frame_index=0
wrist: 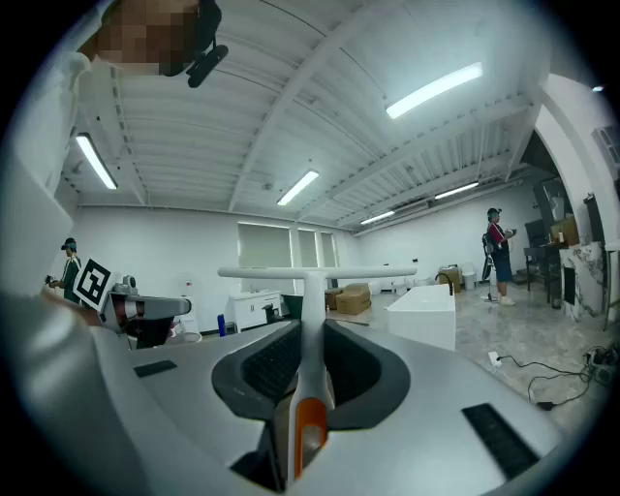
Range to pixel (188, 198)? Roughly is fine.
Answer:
254 centimeters
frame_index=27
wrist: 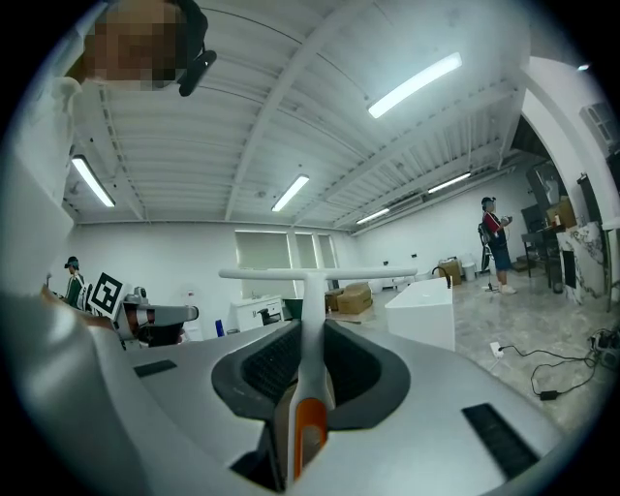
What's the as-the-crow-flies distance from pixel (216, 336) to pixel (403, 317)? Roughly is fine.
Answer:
354 centimeters
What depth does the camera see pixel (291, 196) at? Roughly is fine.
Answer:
260 centimeters
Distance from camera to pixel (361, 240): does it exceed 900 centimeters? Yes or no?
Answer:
no
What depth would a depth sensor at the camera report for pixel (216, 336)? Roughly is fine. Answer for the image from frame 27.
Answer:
257 centimeters
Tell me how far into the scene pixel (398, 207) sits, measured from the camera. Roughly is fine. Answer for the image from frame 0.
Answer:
434 centimeters
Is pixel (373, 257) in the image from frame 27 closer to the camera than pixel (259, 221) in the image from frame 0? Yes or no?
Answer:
no
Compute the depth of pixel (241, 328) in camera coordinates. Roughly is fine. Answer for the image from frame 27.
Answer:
256 centimeters
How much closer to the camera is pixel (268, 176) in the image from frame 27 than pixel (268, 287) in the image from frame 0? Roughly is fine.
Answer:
129 centimeters
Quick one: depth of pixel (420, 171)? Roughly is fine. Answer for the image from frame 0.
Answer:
262 centimeters
